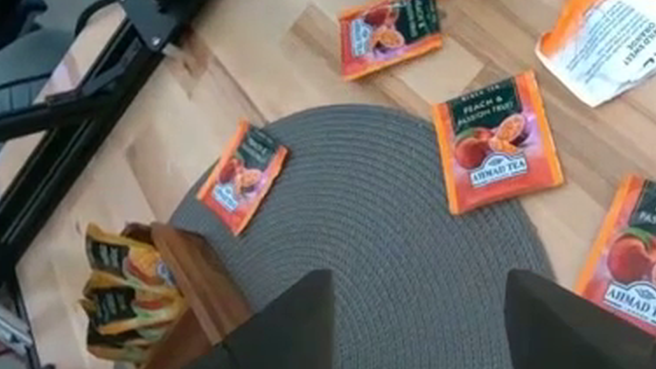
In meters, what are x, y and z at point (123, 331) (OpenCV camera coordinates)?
(-0.134, 0.097, 0.380)

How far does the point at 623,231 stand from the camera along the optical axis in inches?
10.62

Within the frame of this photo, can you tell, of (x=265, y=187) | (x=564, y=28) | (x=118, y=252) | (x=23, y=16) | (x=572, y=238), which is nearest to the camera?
(x=572, y=238)

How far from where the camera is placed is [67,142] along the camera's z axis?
630mm

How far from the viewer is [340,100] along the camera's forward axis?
0.419m

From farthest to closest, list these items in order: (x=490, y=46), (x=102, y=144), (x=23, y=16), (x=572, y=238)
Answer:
1. (x=23, y=16)
2. (x=102, y=144)
3. (x=490, y=46)
4. (x=572, y=238)

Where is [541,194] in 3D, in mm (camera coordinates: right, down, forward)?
(118, 6, 305)

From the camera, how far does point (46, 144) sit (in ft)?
2.089

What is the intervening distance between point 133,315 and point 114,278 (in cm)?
2.8

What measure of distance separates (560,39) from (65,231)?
20.28 inches

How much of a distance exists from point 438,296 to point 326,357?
243 millimetres

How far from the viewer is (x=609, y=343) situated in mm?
71

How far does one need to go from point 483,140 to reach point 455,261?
0.073 metres

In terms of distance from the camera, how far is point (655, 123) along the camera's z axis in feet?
0.915

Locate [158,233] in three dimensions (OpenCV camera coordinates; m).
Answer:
(-0.122, 0.036, 0.421)

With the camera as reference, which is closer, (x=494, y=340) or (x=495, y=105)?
(x=494, y=340)

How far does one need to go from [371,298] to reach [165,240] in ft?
0.525

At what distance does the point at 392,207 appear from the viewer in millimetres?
362

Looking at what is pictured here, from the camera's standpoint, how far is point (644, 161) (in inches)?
10.91

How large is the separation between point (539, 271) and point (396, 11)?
21.5 centimetres

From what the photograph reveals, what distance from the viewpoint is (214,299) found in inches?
15.22

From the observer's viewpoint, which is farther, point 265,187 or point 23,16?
point 23,16

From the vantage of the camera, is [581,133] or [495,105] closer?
[581,133]
